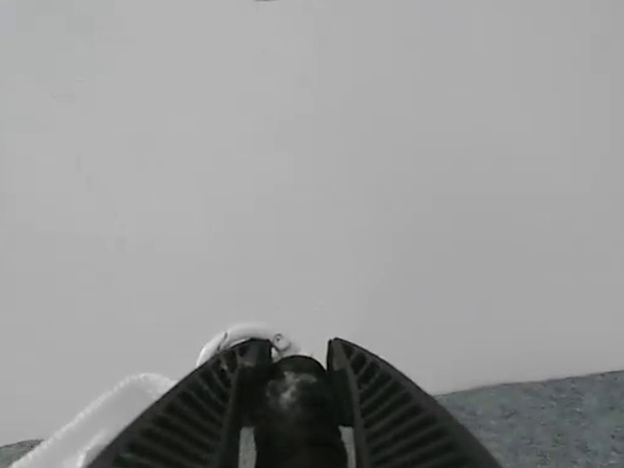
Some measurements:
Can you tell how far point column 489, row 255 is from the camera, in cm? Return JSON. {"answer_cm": 44.2}
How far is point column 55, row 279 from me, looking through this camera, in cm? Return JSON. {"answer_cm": 45.4}
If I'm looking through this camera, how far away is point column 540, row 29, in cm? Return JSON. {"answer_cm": 38.7}
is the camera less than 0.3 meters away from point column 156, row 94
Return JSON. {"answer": false}
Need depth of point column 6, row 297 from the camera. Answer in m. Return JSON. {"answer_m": 0.459}
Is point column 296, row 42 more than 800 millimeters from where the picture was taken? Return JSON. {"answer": false}
